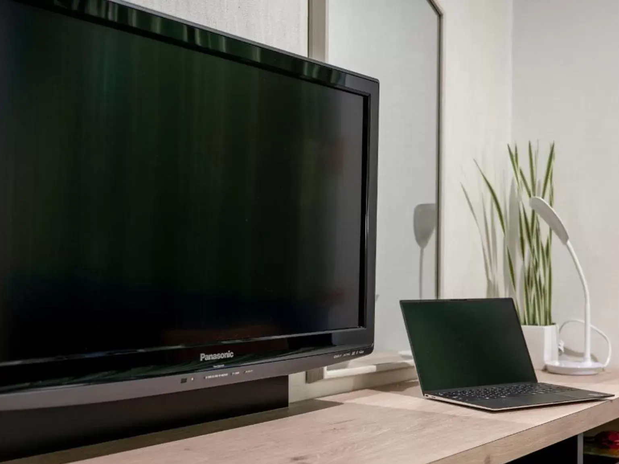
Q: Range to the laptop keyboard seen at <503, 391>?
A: 1.93 m
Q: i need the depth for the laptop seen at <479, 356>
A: 2.01 m
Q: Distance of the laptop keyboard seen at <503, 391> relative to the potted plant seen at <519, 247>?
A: 0.72 m
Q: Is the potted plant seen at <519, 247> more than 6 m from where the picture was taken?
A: No
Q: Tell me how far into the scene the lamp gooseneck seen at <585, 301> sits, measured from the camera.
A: 2.35 m
